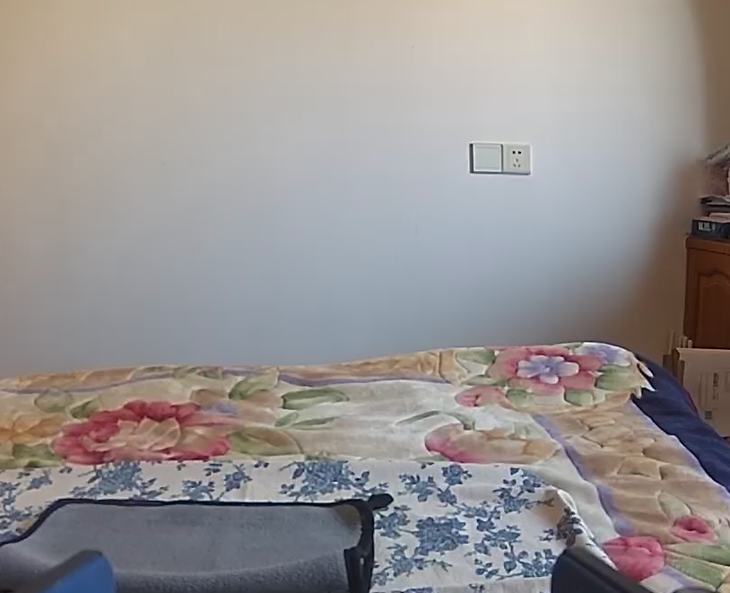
**How far into the scene is the spot at (334, 268), counting from the camera?**
1.9 m

**Relative to the camera, is the spot at (644, 446) farther off than the spot at (655, 274)? Yes or no?**
No

**Where along the depth axis is the spot at (172, 299), counting from the camera?**
1.9 m

**depth from camera for the spot at (283, 201)**
1.8 m

